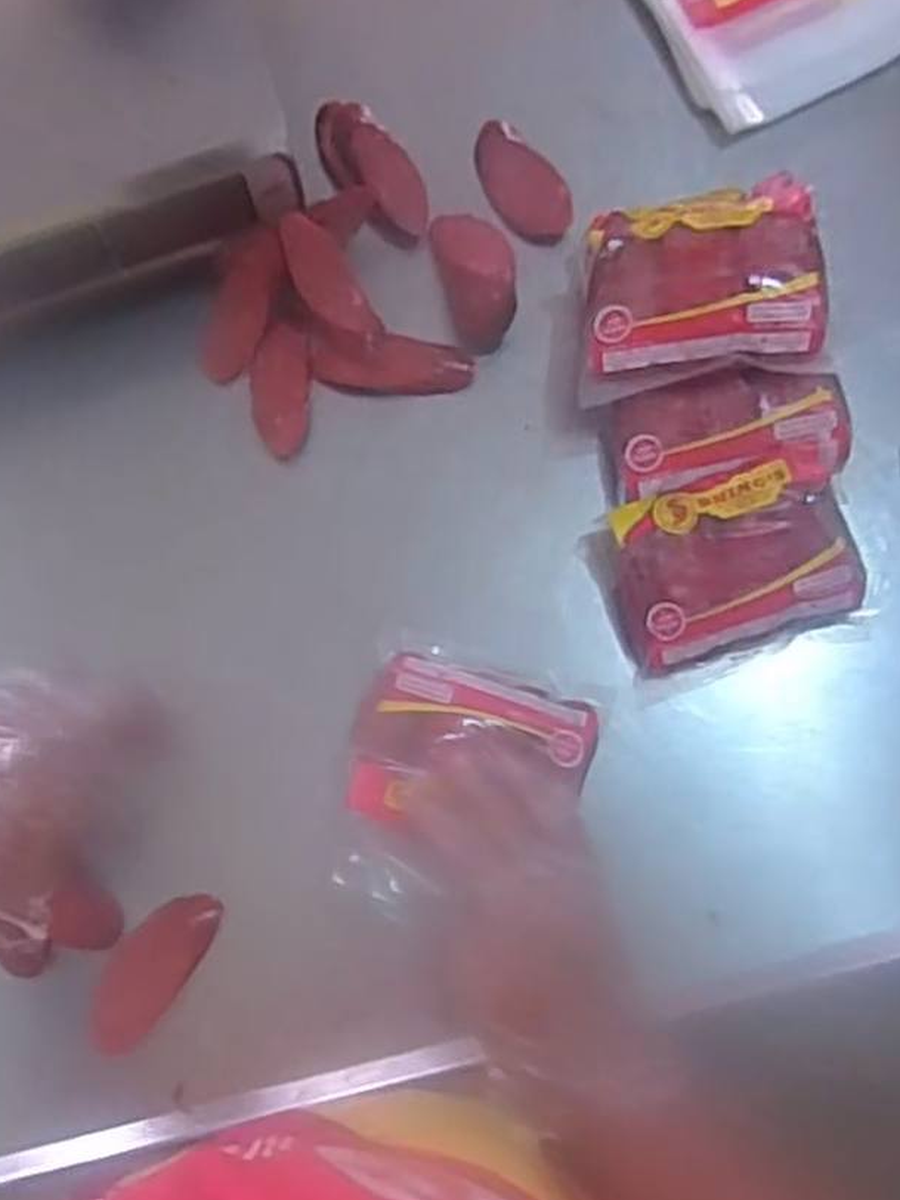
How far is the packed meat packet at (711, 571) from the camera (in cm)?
62.3
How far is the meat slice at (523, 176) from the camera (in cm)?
69.4
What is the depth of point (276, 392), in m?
0.683
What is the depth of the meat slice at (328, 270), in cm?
67.1
